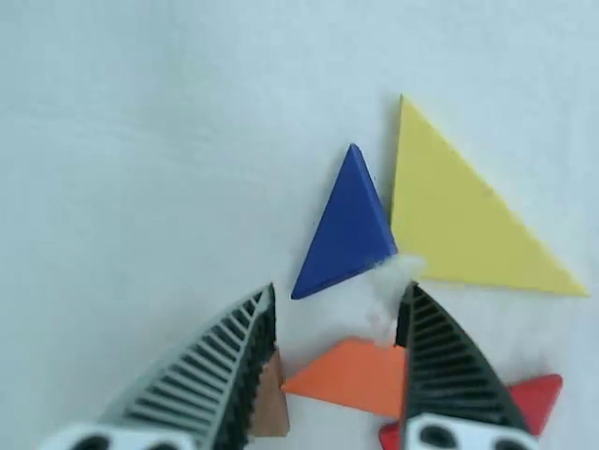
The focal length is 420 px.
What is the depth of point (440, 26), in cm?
16.9
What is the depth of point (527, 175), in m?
0.159
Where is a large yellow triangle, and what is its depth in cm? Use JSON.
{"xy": [459, 220], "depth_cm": 16.0}
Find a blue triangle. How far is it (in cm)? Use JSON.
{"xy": [345, 230], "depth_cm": 17.1}
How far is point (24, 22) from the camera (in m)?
0.226
